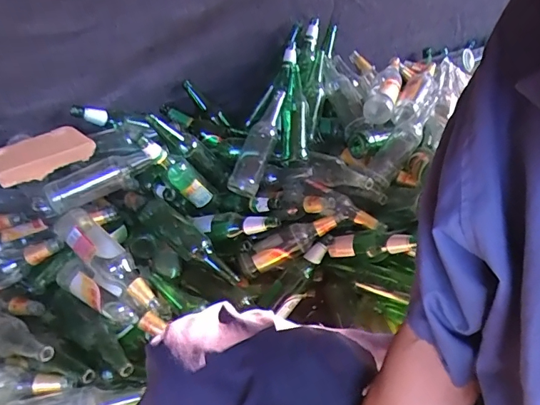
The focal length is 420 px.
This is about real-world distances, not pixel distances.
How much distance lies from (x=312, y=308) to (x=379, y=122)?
46.4 cm

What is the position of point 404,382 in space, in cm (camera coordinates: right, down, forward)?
(11.8, 15.7, 37.1)

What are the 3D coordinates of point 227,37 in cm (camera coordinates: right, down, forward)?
(-11.3, -43.5, 111.9)

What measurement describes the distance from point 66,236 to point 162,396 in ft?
1.70

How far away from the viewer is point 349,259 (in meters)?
0.93

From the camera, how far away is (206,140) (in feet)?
3.45

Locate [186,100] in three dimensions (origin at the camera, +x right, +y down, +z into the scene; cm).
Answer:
(-21.7, -26.6, 110.3)

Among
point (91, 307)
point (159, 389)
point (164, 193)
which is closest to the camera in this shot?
point (159, 389)

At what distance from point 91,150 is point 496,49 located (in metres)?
0.90

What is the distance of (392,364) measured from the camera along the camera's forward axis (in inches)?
15.09

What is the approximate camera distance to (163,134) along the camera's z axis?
0.93 metres

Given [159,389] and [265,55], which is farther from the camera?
[265,55]

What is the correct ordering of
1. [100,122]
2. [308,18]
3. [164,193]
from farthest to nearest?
[308,18] → [100,122] → [164,193]

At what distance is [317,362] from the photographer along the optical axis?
0.42 meters

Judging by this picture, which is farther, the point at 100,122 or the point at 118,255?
the point at 100,122

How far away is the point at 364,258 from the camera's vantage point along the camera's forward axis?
92.6 cm

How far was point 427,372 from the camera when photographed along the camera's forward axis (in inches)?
14.42

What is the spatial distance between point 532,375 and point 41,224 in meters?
0.89

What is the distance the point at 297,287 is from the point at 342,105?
0.53 m

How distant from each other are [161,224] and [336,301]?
0.43m

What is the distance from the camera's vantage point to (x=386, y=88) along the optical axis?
3.406ft

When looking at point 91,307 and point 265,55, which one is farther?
point 265,55

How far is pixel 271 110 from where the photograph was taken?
100.4 centimetres
